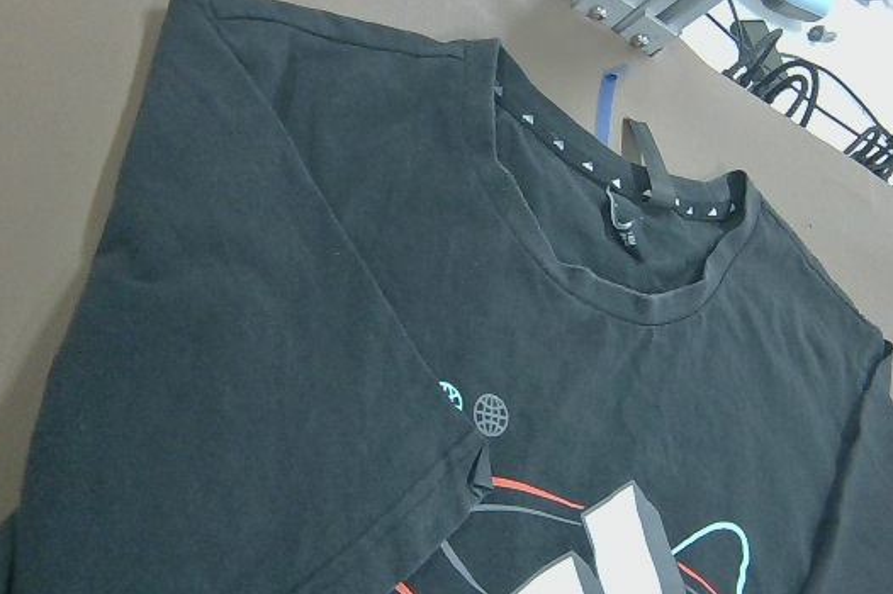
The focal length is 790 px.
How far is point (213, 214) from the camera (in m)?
0.28
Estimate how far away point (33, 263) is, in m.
0.25
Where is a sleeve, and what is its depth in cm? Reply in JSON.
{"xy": [252, 457], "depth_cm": 26.5}
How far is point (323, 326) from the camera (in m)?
0.29
